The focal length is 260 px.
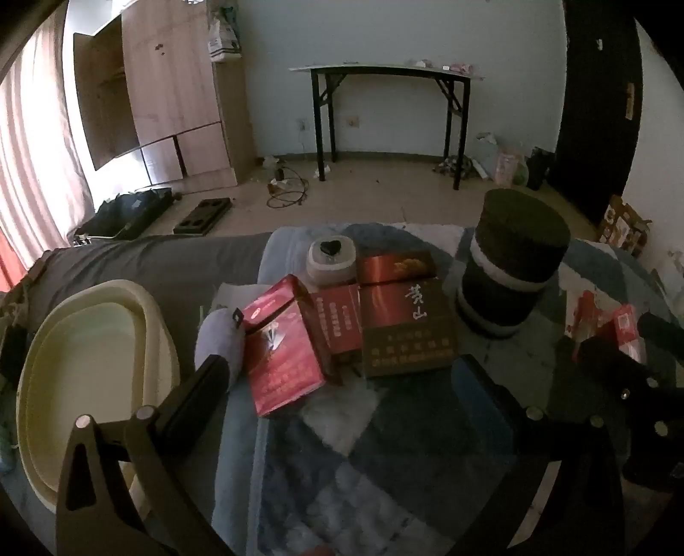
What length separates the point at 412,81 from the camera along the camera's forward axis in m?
1.396

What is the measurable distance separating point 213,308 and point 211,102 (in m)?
1.638

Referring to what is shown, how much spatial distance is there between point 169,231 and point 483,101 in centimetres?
226.6

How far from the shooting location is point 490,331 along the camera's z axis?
0.188 meters

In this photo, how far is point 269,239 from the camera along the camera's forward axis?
29.6cm

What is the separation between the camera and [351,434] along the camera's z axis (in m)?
0.156

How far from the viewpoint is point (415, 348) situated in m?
0.143

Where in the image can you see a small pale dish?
(331, 263)

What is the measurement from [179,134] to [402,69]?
144.9 cm

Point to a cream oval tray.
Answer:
(42, 364)

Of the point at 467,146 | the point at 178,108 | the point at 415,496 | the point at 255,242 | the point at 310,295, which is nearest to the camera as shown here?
the point at 415,496

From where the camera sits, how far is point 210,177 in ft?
5.157

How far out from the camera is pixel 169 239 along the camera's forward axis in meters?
0.317

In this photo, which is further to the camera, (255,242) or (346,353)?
(255,242)

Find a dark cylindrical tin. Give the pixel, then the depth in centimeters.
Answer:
(510, 265), 14.4 centimeters

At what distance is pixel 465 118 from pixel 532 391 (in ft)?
5.135

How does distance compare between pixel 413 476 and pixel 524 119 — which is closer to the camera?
pixel 413 476

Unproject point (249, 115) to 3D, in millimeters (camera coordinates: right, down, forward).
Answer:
(-653, -1268, 1627)

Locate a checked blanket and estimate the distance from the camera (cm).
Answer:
(384, 448), 14.7 cm

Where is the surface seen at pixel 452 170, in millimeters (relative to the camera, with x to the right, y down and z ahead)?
(814, -790, 1615)

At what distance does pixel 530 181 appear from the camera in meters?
1.504
